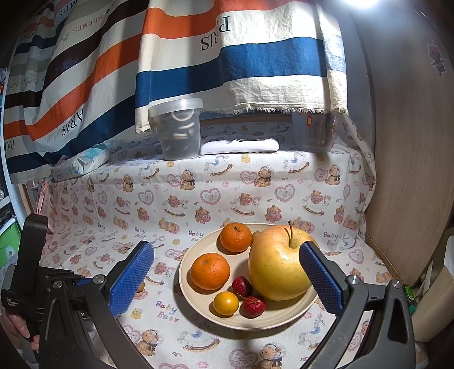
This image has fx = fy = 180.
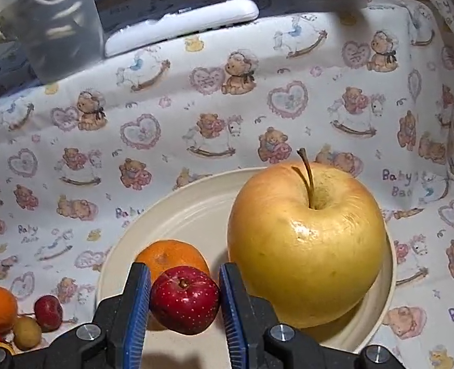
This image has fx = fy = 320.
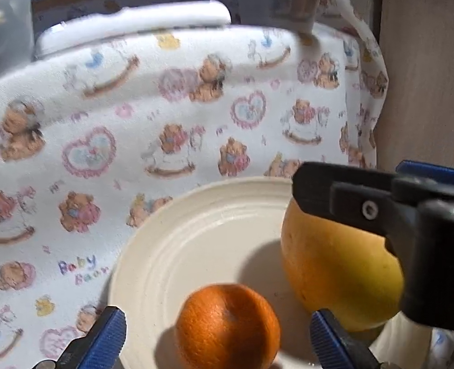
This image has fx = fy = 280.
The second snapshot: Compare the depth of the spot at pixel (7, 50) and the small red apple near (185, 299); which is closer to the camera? Of the small red apple near (185, 299) and the spot at pixel (7, 50), the one nearer the lens is the small red apple near (185, 299).
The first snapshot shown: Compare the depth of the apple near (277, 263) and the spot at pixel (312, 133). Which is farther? Depth comparison of the apple near (277, 263) and the spot at pixel (312, 133): the farther is the spot at pixel (312, 133).
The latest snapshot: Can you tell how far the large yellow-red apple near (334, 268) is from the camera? The camera sees the large yellow-red apple near (334, 268) at a depth of 11.2 centimetres.
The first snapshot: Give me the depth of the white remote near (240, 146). Measured from the camera, the white remote near (240, 146) is 29.2 centimetres away.
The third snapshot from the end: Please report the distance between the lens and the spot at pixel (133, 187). From the lens, the spot at pixel (133, 187) is about 31.8 centimetres away.
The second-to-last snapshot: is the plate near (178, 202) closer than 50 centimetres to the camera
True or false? True.
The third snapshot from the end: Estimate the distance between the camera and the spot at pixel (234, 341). Seen from the camera, the spot at pixel (234, 341) lies at a depth of 13.4 centimetres.
